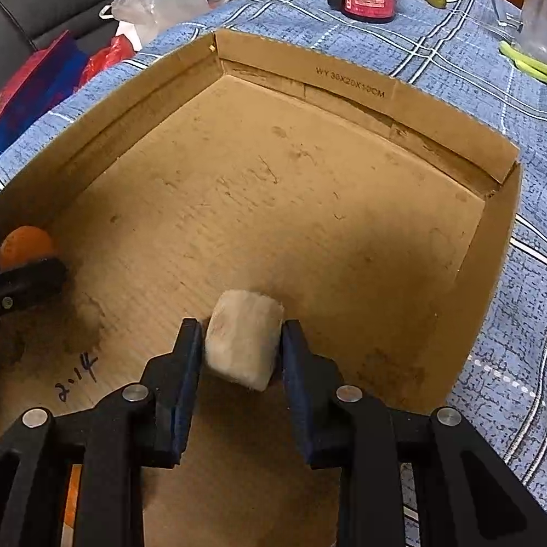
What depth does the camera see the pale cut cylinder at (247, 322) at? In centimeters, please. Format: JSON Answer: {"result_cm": 10.8}
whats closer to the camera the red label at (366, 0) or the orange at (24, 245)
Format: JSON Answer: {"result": "orange"}
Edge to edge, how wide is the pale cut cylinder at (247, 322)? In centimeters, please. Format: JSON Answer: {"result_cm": 2.4}
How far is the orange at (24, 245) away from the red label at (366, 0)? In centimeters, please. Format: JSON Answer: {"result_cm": 32.8}
